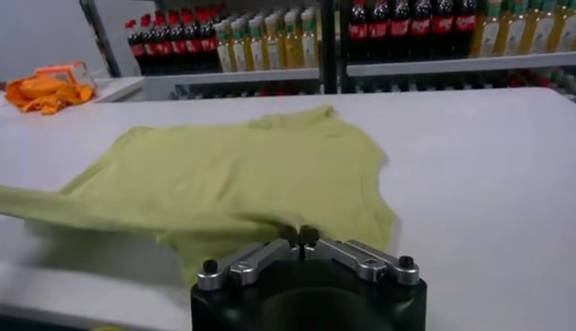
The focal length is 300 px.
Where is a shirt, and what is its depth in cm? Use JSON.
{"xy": [235, 175], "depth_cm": 46.2}
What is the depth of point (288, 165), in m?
0.472
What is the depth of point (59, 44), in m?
2.084
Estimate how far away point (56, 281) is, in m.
0.334
